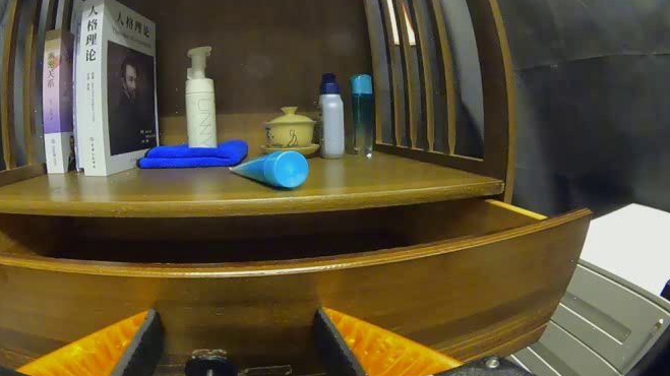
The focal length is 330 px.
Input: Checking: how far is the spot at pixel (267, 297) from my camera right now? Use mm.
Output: 141
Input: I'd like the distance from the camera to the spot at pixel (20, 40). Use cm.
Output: 23.8
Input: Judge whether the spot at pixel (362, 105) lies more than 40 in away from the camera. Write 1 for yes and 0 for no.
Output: 0
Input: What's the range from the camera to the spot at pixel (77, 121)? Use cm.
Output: 30.7
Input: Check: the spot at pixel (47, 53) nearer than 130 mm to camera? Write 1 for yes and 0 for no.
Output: 0
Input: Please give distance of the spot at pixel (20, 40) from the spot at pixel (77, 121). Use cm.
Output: 16.6
